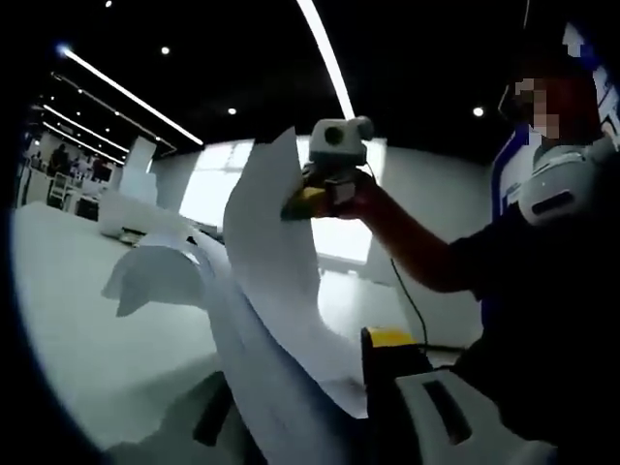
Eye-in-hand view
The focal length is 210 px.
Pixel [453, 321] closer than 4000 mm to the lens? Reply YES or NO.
YES
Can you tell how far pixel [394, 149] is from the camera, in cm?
255.5
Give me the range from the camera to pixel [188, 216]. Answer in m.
3.014
